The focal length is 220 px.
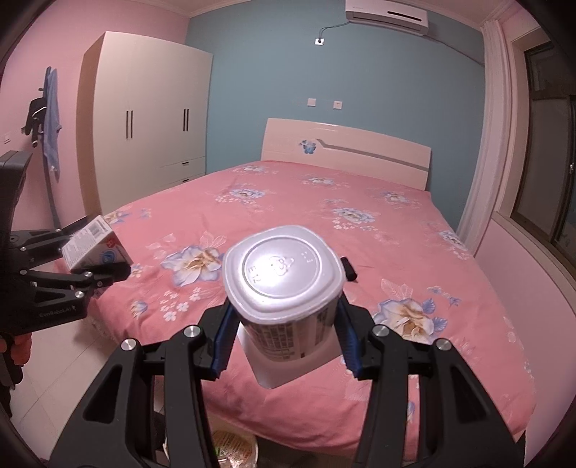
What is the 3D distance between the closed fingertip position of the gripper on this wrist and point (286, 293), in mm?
49

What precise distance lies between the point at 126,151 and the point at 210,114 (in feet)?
4.181

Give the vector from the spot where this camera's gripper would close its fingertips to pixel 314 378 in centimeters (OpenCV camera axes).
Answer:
(4.9, 21.9, 20.4)

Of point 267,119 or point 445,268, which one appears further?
point 267,119

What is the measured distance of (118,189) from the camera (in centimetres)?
160.6

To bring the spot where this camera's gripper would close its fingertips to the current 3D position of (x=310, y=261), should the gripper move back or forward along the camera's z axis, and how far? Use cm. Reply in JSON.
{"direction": "back", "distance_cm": 3.8}

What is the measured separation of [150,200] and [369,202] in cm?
129.5

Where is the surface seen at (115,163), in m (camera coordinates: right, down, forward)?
(-1.552, -0.655, 1.487)

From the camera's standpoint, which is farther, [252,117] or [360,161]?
[252,117]

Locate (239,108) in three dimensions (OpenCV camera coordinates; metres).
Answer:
(-0.552, -1.523, 2.279)

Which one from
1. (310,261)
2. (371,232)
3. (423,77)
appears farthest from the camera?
(423,77)

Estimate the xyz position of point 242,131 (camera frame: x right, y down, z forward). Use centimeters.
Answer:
(-51.1, -123.5, 238.7)

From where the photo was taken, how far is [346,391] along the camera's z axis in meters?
0.309

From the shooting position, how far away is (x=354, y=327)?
82 millimetres

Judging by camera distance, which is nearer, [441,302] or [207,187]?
[441,302]

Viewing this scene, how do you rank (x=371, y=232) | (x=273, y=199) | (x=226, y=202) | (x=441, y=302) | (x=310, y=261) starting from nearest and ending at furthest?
(x=310, y=261)
(x=441, y=302)
(x=371, y=232)
(x=226, y=202)
(x=273, y=199)

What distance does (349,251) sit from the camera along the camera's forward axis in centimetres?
75.4

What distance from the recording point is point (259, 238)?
0.100 metres

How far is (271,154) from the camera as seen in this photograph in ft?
7.577

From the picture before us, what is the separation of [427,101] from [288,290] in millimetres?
2465

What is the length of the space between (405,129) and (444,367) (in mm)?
2347

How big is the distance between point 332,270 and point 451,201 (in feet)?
8.121

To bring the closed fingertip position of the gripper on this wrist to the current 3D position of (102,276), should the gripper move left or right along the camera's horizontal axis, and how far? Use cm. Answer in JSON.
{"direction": "left", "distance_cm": 15.0}

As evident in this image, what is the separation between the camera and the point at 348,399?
0.296 m

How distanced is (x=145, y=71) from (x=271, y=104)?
1.437 m

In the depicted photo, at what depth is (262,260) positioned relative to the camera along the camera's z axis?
0.092 meters

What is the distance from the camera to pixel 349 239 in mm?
837
